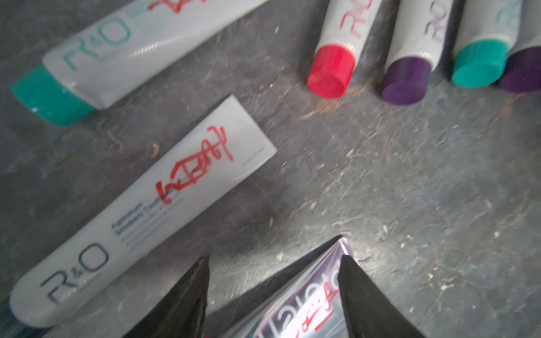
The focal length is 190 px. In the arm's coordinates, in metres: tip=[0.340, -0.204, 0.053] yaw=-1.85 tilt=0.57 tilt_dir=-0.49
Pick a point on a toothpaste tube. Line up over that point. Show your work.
Toothpaste tube: pixel (350, 17)
Where the gripper would land: (264, 245)
Gap right in the picture ~ 0.052 m
Gap up in the picture ~ 0.141 m
Picture right, in the arm's axes = (cos(yaw), sin(yaw)) = (cos(-1.85), sin(-1.85)) = (-0.276, -0.961)
Picture up, in the arm's axes = (-sin(yaw), cos(yaw)) = (0.961, -0.276)
Move = gap right * picture right + gap up * picture up = 0.052 * (-0.276, -0.961) + 0.141 * (0.961, -0.276) = (0.121, -0.089) m
New position = tip + move = (0.340, -0.204) + (0.121, -0.089) = (0.461, -0.293) m
Distance to move = sqrt(0.121**2 + (-0.089)**2) = 0.150 m
Lined up before the move (within 0.02 m)? 0.150 >= 0.02, so no
